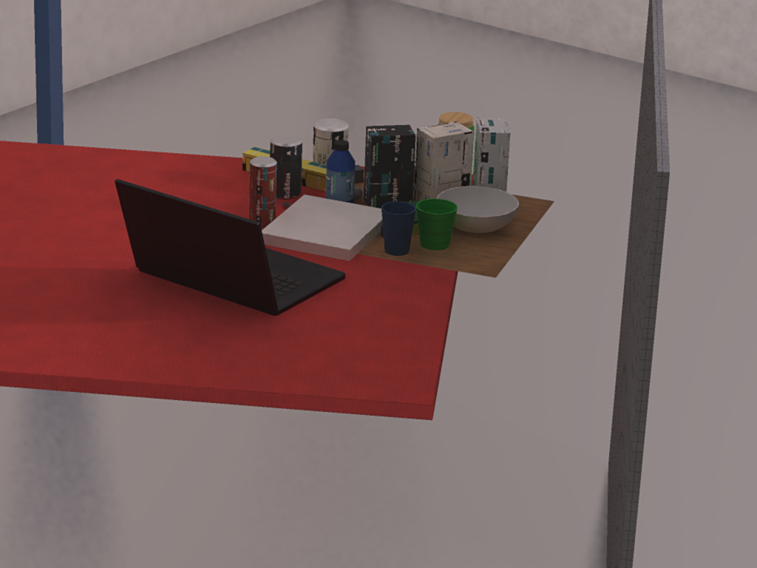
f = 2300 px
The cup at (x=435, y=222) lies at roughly 4.48 m from the camera.
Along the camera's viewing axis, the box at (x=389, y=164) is 4.66 m out.
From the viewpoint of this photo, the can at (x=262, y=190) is 4.55 m away.
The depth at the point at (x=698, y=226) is 6.46 m.
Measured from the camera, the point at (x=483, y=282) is 6.05 m away.
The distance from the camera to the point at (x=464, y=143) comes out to 4.68 m.
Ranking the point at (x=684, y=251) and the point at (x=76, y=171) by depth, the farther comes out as the point at (x=684, y=251).
